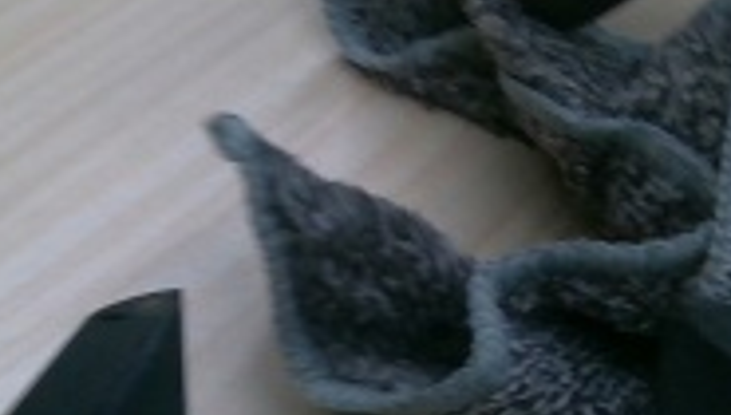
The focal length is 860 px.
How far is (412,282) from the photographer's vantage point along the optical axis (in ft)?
0.45

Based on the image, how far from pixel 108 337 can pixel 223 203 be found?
0.08 metres

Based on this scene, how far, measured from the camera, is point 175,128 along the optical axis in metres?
0.17

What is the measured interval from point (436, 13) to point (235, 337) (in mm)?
78

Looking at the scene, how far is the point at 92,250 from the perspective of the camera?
15.6 cm

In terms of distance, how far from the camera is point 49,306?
0.15 m

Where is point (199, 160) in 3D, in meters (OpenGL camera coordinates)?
(-0.033, 0.009, -0.171)

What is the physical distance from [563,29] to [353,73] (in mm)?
52

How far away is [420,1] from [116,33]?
0.214 feet

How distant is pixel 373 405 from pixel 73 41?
0.11 meters

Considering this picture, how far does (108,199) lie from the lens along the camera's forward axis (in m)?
0.16

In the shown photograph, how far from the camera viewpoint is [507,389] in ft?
0.41

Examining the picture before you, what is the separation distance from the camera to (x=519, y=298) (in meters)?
0.13

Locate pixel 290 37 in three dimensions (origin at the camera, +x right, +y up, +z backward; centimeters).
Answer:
(-1.7, 3.7, -19.4)

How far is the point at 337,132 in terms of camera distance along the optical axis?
18.0cm

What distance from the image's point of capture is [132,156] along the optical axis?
0.558 ft

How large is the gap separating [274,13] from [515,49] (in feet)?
0.21

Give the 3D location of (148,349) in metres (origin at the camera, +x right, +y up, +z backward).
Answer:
(-0.022, -0.015, -0.086)
